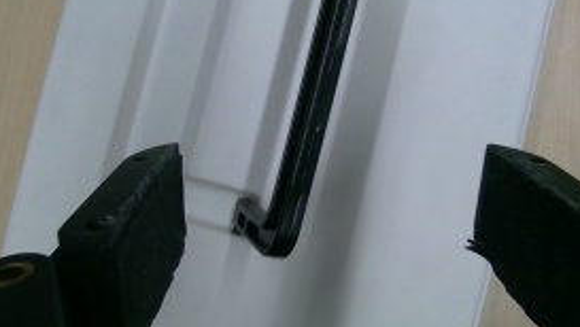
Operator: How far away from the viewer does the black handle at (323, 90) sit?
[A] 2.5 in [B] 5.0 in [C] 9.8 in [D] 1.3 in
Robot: B
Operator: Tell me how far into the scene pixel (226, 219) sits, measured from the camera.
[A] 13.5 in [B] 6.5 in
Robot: B
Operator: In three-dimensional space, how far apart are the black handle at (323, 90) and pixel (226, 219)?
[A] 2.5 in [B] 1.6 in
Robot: A
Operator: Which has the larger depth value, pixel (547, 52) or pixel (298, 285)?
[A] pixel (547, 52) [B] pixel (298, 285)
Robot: A
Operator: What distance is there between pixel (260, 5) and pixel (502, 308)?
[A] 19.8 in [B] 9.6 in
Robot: B
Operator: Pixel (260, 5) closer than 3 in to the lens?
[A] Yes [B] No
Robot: B
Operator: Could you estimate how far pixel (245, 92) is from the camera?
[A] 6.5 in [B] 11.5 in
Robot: A
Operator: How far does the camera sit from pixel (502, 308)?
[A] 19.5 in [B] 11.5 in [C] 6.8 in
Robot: B
